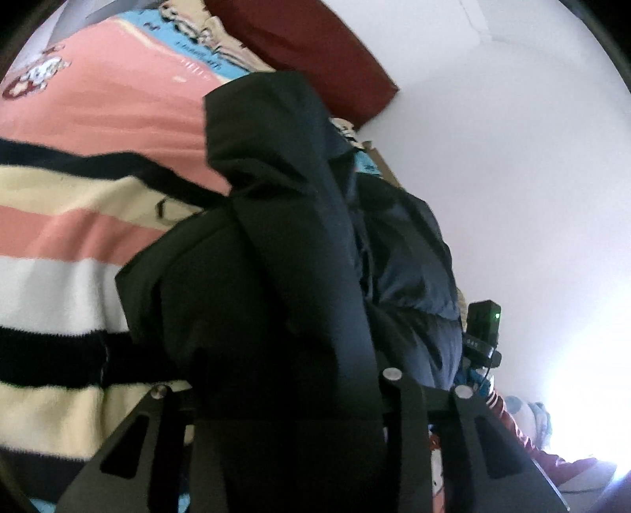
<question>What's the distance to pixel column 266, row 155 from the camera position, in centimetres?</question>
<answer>That's 9.6 centimetres.</answer>
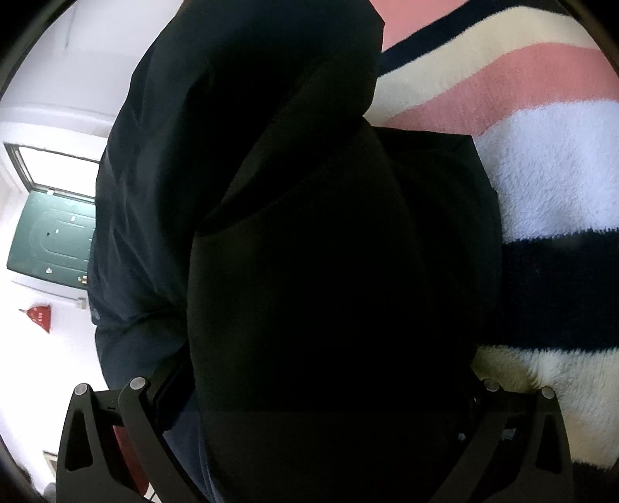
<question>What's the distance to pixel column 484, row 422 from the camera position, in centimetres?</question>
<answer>That's 4.5 centimetres.</answer>
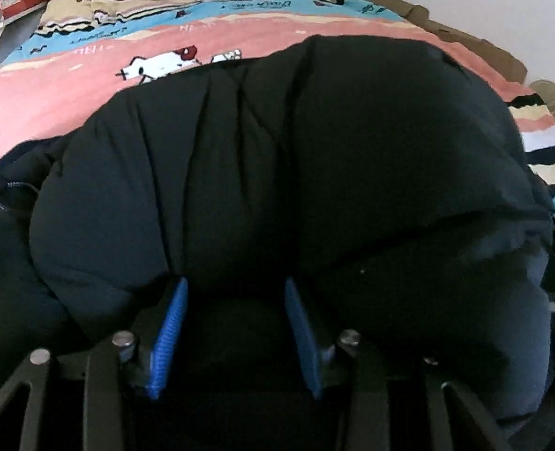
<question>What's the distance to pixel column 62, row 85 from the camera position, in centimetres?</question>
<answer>That's 34.6 centimetres.</answer>
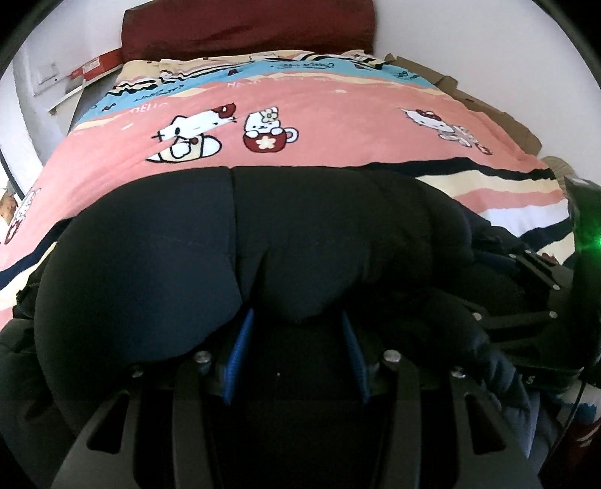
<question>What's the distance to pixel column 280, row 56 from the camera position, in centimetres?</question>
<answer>That's 82.2 centimetres.</answer>
